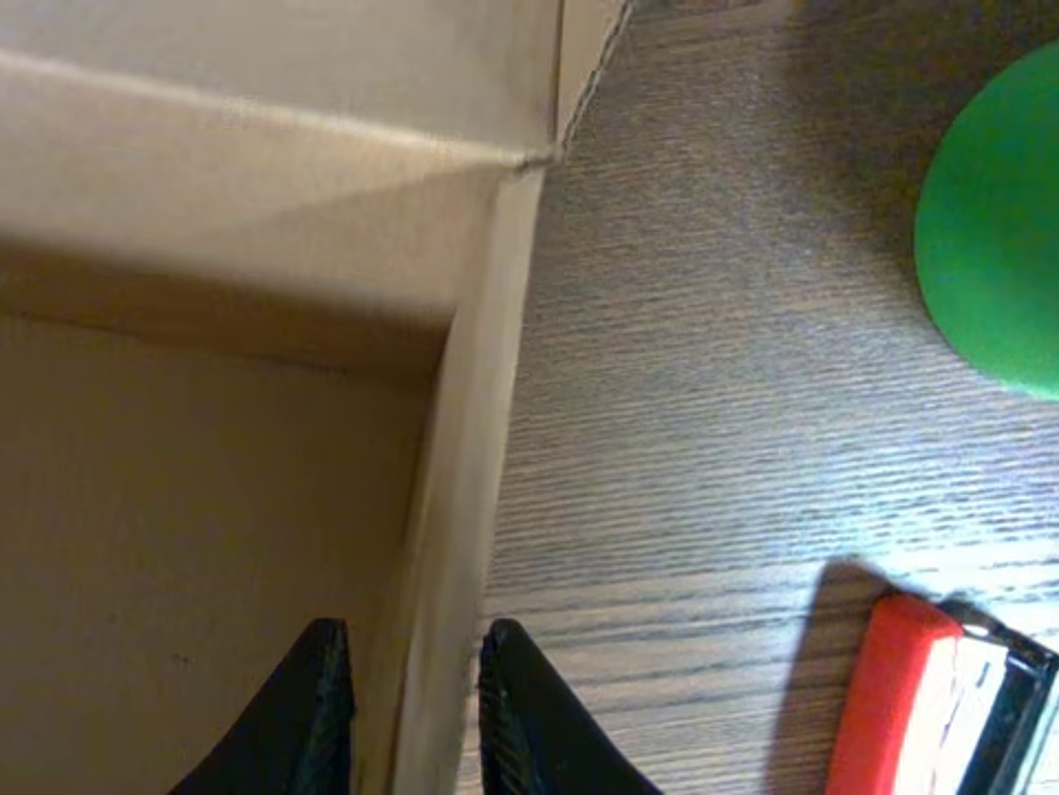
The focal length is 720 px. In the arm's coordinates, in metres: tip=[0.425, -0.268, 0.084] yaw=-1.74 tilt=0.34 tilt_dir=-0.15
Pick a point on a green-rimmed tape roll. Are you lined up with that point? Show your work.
Green-rimmed tape roll: at (1024, 202)
Where the gripper would land: (419, 653)
Offset right in the image ≈ 0.117 m
Offset up in the image ≈ 0.068 m
Image right, in the arm's axes = (cos(yaw), sin(yaw)) = (cos(-1.74), sin(-1.74)) = (-0.168, -0.986)
Image up, in the arm's axes = (-sin(yaw), cos(yaw)) = (0.986, -0.168)
Move = offset right · image right + offset up · image up = 0.117 · (-0.168, -0.986) + 0.068 · (0.986, -0.168) = (0.047, -0.127) m
Target = tip + move = (0.425, -0.268) + (0.047, -0.127) = (0.472, -0.395) m
Length of the move = √(0.047² + (-0.127)²) = 0.135 m
Lined up (within 0.02 m)? 0.135 ≥ 0.02, so no
